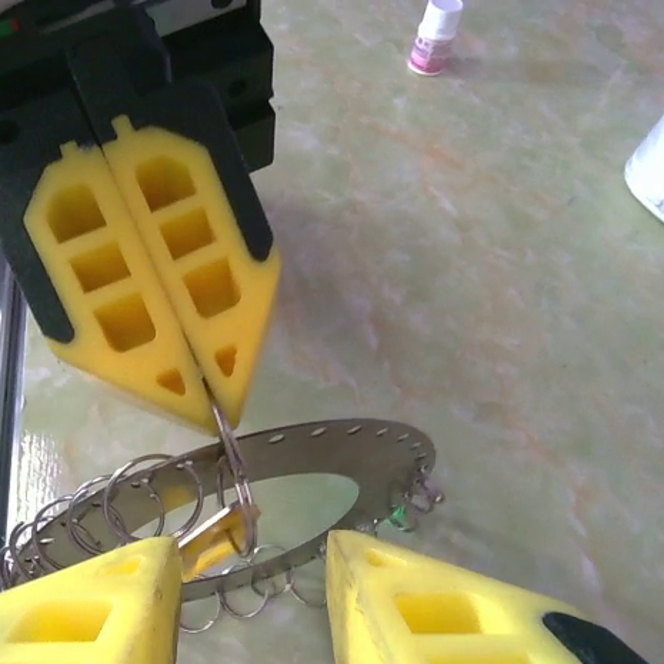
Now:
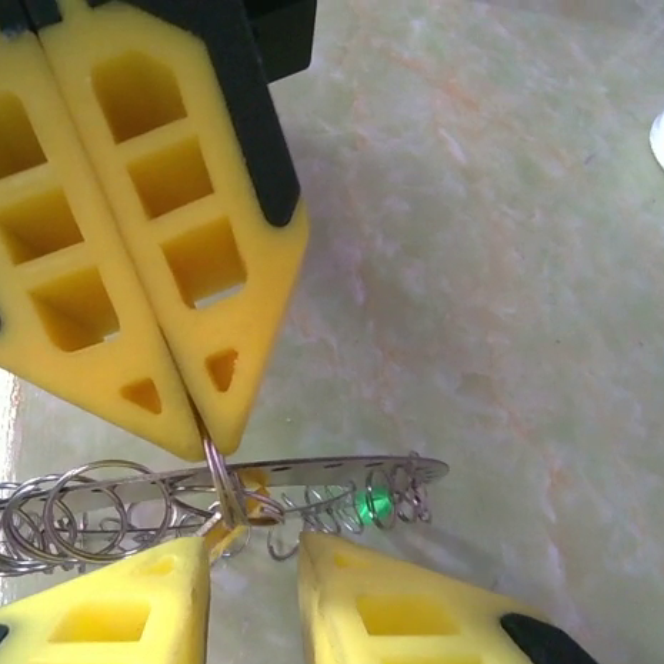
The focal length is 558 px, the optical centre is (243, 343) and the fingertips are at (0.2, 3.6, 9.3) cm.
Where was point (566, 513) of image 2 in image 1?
[595, 526]
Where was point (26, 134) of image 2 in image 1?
[92, 209]
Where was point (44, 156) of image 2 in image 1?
[105, 221]
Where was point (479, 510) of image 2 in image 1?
[509, 527]
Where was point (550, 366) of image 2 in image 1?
[560, 389]
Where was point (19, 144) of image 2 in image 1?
[86, 217]
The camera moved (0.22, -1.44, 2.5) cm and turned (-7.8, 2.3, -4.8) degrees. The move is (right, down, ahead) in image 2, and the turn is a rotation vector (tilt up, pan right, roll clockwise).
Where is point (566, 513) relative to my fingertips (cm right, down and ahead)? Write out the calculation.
Same point in image 1: (595, 526)
Lens distortion: small
With the camera's turn undone = (595, 526) rotated by (7.8, -2.3, 4.8) degrees = (540, 468)
Shift in y = 468 - 513 = -45 px
Pixels from centre = 468 - 343 = 125 px
Depth = (focal length * move down - pixels from centre * move ahead) / shift = (558 * (-1.44) - 125 * 2.5) / (-45) = (-803.52 - 312.5) / (-45) = -1116.02 / (-45) = 24.8 cm
Right of the camera ~ 14.5 cm
Down from the camera ~ 7.7 cm
Offset = (right, down, depth) - fingertips = (14.5, 7.7, 24.8) - (0.2, 3.6, 9.3) = (14.3, 4.1, 15.5) cm
Between the fingers? no
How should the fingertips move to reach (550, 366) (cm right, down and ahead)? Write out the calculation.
Same point in image 1: (560, 389)
Lens distortion: small
With the camera's turn undone = (560, 389) rotated by (7.8, -2.3, 4.8) degrees = (528, 338)
Shift in y = 338 - 366 = -28 px
Pixels from centre = 338 - 343 = -5 px
Depth = (focal length * move down - pixels from centre * move ahead) / shift = (558 * (-1.44) - (-5) * 2.5) / (-28) = (-803.52 - (-12.5)) / (-28) = -791.02 / (-28) = 28.3 cm
Right of the camera = (x - centre x) * depth / focal length = (550 - 243) * 28.3 / 558 = 15.6 cm
Down from the camera = (y - centre y) * depth / focal length = (366 - 343) * 28.3 / 558 = 1.2 cm
Offset = (right, down, depth) - fingertips = (15.6, 1.2, 28.3) - (0.2, 3.6, 9.3) = (15.4, -2.4, 19.0) cm
Between the fingers? no
